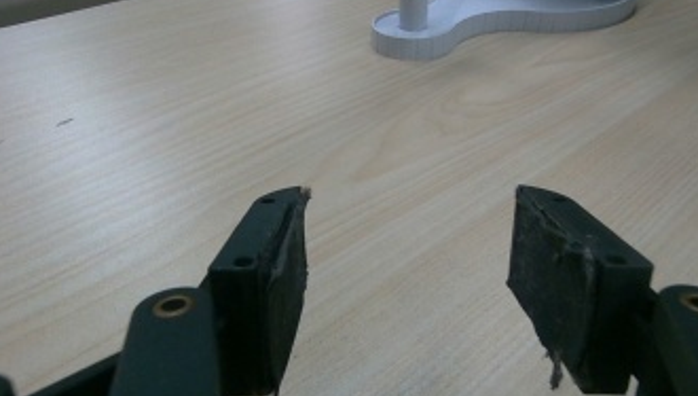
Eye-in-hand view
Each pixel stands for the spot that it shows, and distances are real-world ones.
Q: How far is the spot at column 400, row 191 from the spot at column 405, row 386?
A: The distance is about 91 millimetres.
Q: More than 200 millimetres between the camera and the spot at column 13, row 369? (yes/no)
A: No.
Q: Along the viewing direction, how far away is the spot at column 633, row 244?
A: I'd say 174 millimetres.
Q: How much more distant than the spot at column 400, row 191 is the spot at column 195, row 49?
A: It's 132 millimetres deeper.
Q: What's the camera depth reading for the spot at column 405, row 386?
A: The depth is 139 millimetres.
